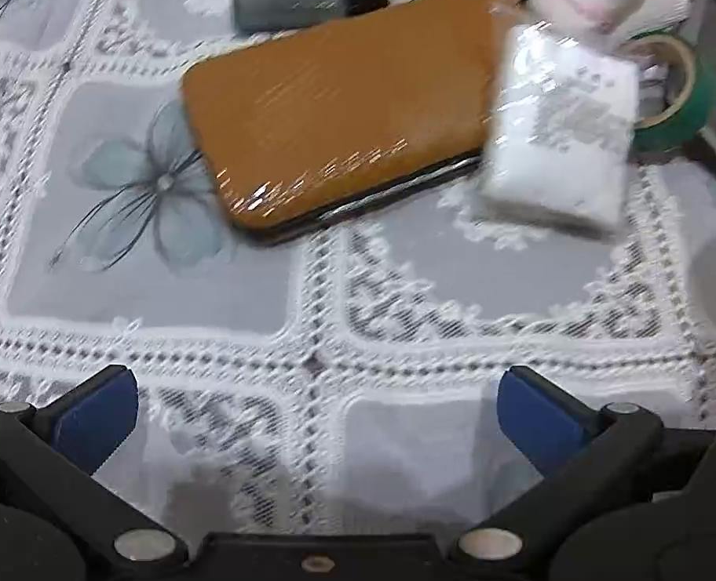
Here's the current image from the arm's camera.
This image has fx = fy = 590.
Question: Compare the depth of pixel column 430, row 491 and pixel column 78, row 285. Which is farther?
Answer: pixel column 78, row 285

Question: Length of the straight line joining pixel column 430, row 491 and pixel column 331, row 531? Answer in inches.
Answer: 1.2

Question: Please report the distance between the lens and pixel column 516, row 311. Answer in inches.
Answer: 7.1

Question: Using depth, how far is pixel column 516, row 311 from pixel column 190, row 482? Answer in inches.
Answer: 4.4

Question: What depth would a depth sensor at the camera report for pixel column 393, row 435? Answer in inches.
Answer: 6.5

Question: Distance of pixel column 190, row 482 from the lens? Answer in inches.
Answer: 6.3

